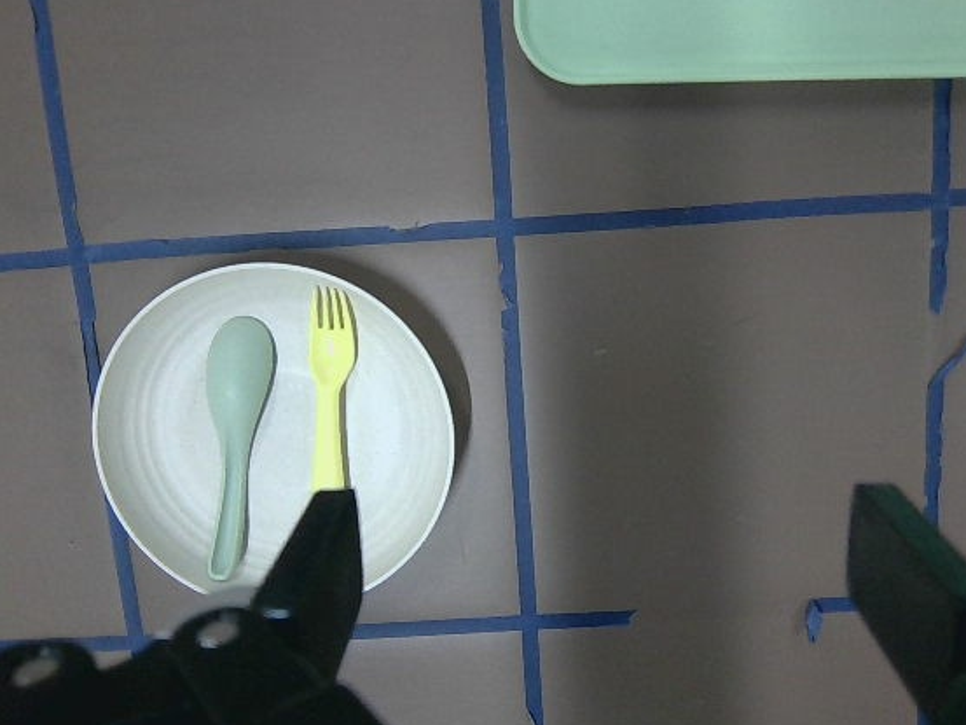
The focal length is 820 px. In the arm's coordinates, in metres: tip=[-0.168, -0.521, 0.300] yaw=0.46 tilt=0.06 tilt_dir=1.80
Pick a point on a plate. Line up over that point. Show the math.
Plate: pixel (158, 462)
Where the gripper would land: (569, 303)
Offset right in the image ≈ -0.238 m
Offset up in the image ≈ -0.088 m
Image right, in the arm's axes = (cos(yaw), sin(yaw)) = (cos(0.46), sin(0.46)) = (0.896, 0.444)
Image up, in the arm's axes = (-sin(yaw), cos(yaw)) = (-0.444, 0.896)
Move = offset right × image right + offset up × image up = -0.238 × (0.896, 0.444) + (-0.088) × (-0.444, 0.896) = (-0.174, -0.185) m
Target = tip + move = (-0.168, -0.521) + (-0.174, -0.185) = (-0.342, -0.706) m
Distance to move = √((-0.174)² + (-0.185)²) = 0.254 m
Lined up already (within 0.02 m)? 0.254 ≥ 0.02, so no
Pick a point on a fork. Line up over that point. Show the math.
Fork: pixel (332, 348)
Where the gripper would land: (569, 303)
Offset right in the image ≈ -0.131 m
Offset up in the image ≈ -0.022 m
Image right, in the arm's axes = (cos(yaw), sin(yaw)) = (cos(0.46), sin(0.46)) = (0.896, 0.444)
Image up, in the arm's axes = (-sin(yaw), cos(yaw)) = (-0.444, 0.896)
Move = offset right × image right + offset up × image up = -0.131 × (0.896, 0.444) + (-0.022) × (-0.444, 0.896) = (-0.108, -0.078) m
Target = tip + move = (-0.168, -0.521) + (-0.108, -0.078) = (-0.276, -0.599) m
Distance to move = √((-0.108)² + (-0.078)²) = 0.133 m
Lined up already (within 0.02 m)? 0.133 ≥ 0.02, so no
